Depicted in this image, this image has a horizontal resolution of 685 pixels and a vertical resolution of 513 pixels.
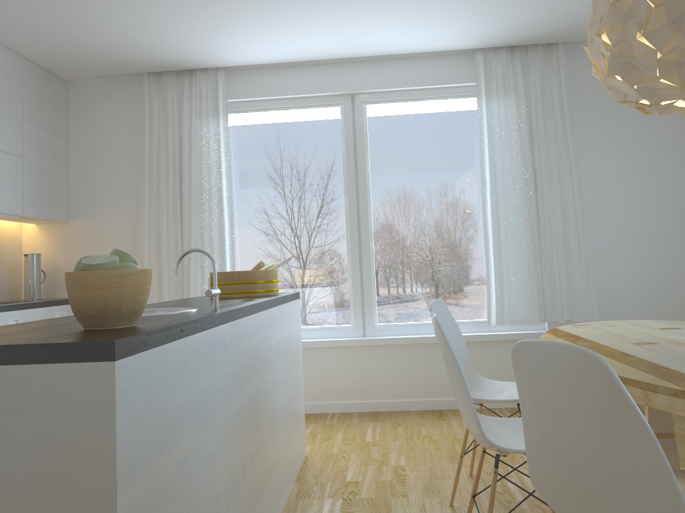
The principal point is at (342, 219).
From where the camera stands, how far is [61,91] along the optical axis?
15.5ft

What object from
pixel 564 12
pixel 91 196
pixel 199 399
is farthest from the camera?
pixel 91 196

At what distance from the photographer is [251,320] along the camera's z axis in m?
2.26

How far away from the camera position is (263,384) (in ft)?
7.92

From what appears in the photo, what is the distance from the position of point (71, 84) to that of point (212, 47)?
143cm

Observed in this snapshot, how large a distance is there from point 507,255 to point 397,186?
0.99 metres

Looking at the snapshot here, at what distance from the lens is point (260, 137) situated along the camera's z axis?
4780mm

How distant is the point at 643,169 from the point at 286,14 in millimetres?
2850

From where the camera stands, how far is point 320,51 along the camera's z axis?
4.43 metres

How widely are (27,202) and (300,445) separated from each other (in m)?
2.61

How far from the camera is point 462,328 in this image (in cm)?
450

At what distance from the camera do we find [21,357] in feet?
3.79

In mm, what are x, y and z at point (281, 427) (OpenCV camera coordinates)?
(-284, 968, 2742)

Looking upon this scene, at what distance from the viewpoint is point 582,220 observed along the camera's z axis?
436 cm

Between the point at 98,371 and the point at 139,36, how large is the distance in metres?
3.36

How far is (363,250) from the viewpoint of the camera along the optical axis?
4608 millimetres

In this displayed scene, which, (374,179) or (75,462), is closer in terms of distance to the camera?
(75,462)

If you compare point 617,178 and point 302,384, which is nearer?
point 302,384

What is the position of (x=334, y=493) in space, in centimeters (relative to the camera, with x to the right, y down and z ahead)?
(-4, 132, 283)

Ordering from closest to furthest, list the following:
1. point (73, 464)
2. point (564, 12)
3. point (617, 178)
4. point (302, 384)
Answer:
point (73, 464), point (302, 384), point (564, 12), point (617, 178)

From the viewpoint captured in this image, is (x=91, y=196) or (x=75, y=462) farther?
(x=91, y=196)

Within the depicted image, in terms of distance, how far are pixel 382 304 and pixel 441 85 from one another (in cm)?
177

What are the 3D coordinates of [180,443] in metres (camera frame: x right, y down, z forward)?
(-0.40, 0.55, 1.46)
